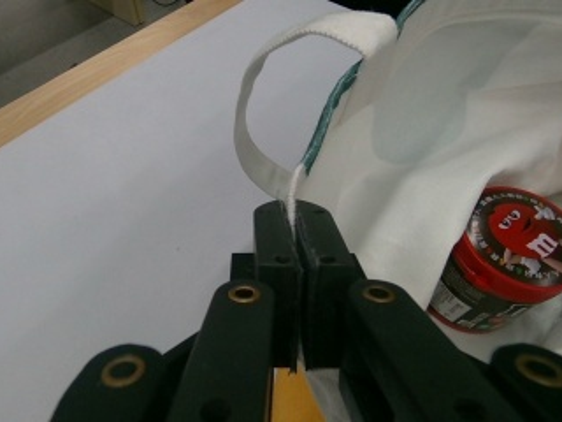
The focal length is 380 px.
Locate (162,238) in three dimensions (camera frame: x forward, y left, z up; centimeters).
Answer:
(28.0, 8.9, -2.1)

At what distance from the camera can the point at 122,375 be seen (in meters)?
0.06

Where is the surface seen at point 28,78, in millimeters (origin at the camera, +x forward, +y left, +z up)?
(1273, 899, 474)

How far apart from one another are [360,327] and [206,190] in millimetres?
253

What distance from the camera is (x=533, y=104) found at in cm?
24.4

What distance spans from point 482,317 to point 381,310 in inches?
7.65

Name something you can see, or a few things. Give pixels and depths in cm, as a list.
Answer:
- cup (513, 255): 20.3 cm

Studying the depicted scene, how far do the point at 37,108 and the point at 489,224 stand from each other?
415mm

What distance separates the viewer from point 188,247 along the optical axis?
27.7 centimetres

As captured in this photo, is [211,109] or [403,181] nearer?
[403,181]

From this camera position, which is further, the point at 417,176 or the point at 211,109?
the point at 211,109

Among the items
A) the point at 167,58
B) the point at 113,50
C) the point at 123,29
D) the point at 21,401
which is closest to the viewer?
the point at 21,401

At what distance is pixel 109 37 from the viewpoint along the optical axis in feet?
4.68

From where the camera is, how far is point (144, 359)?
5.8 cm

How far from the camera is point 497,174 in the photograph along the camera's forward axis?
0.778 feet

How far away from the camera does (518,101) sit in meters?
0.24

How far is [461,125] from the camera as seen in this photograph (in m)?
0.24

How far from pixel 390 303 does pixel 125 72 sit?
15.75 inches
